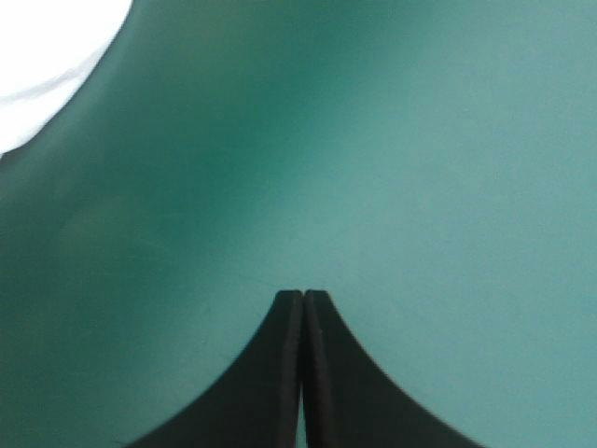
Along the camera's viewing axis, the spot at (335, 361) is 84 mm out.
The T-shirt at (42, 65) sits 344 mm from the camera.
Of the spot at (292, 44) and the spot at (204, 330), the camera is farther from the spot at (292, 44).
